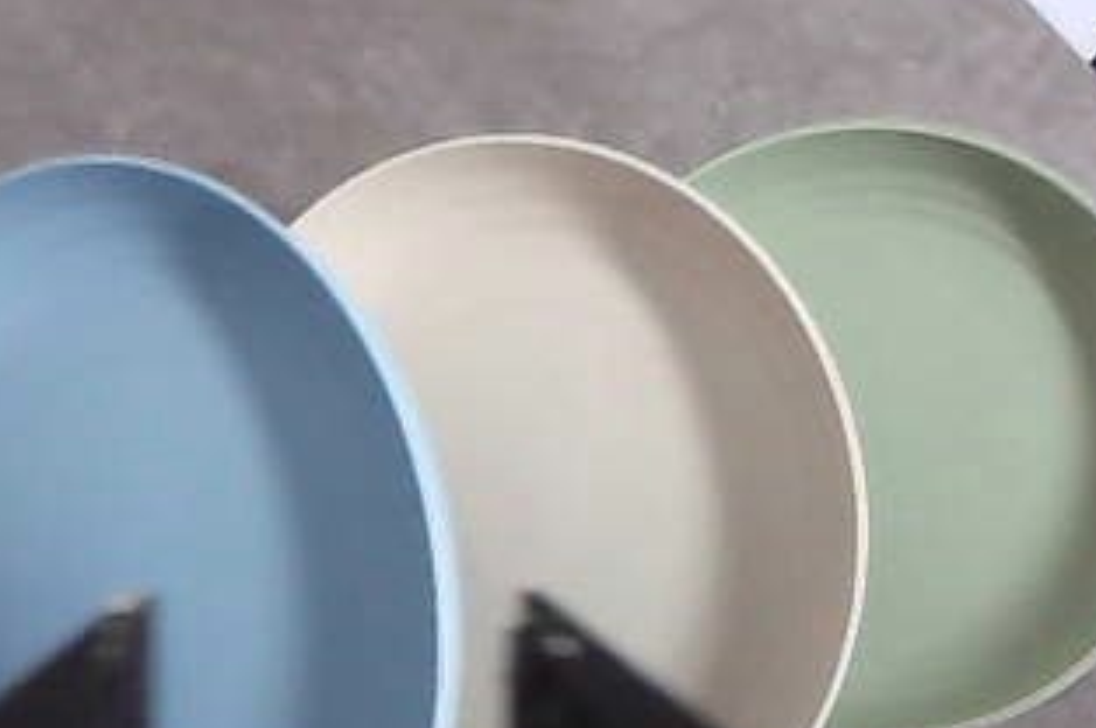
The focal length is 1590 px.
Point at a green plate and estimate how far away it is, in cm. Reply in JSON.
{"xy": [1003, 334], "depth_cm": 50.2}
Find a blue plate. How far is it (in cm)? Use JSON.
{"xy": [92, 393], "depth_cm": 36.3}
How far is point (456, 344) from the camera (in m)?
0.434
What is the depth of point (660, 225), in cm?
39.1
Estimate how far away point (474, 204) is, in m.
0.423
